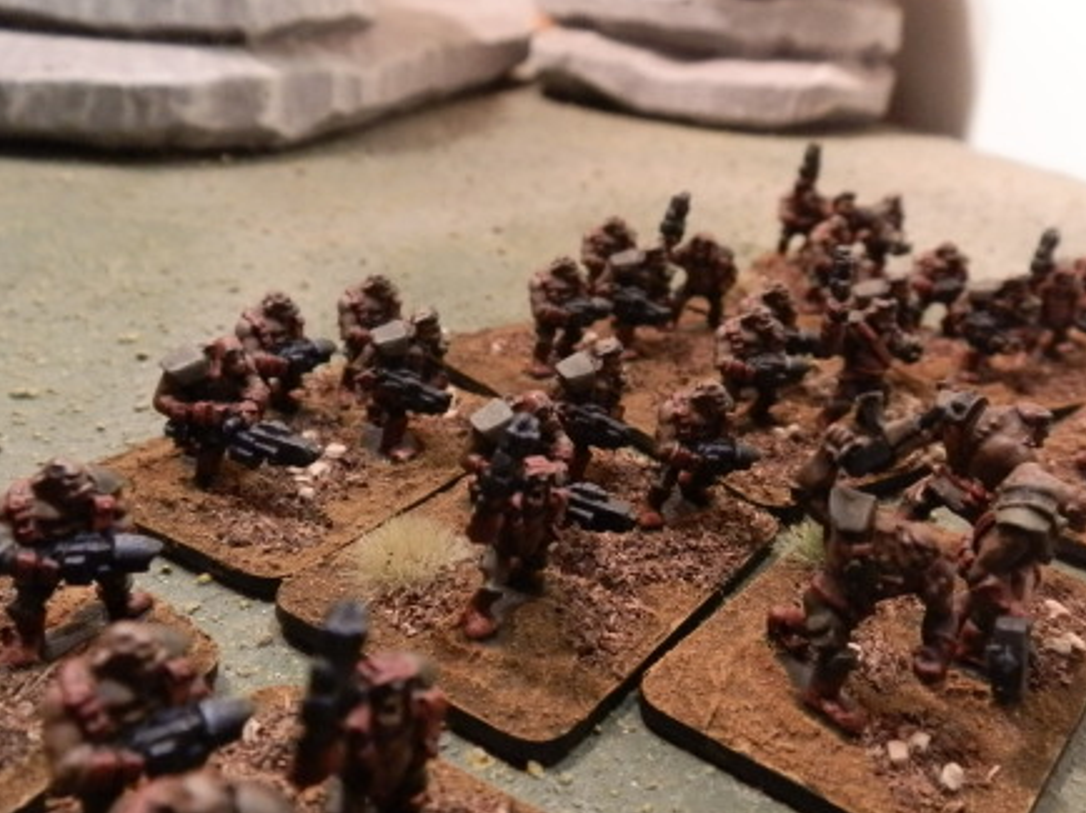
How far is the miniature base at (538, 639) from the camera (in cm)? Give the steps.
Edges: (279, 588), (709, 614)
Actual size ≈ 4.4 cm
Size in pixels = √((709 - 279)² + (614 - 588)²) = 431 px
Focal length ≈ 1080 px
Depth = focal length · actual size / size in pixels = 1080 · 4.4 / 431 = 11.0 cm
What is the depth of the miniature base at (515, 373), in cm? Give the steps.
Edges: (448, 364), (715, 377)
Actual size ≈ 4.1 cm
Size in pixels = √((715 - 448)² + (377 - 364)²) = 267 px
Depth = focal length · actual size / size in pixels = 1080 · 4.1 / 267 = 16.6 cm
